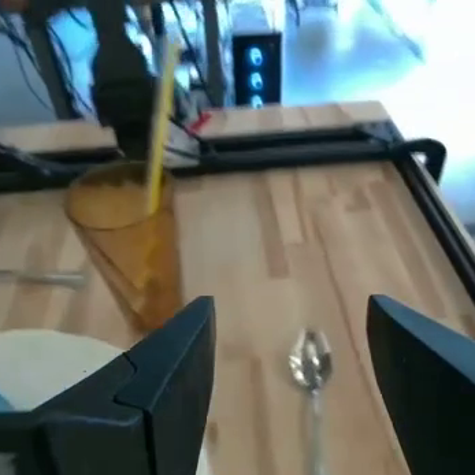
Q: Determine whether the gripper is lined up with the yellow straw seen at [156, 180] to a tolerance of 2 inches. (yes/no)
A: no
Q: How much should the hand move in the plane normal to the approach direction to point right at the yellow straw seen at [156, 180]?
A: 3.8 inches left and 1.0 inches down
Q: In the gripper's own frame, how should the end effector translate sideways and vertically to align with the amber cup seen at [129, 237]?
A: 4.3 inches left and 2.3 inches down
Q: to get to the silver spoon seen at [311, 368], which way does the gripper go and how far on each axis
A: 1.5 inches right, 7.7 inches down and 9.8 inches forward
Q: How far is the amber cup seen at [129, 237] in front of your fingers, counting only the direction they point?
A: 8.9 inches
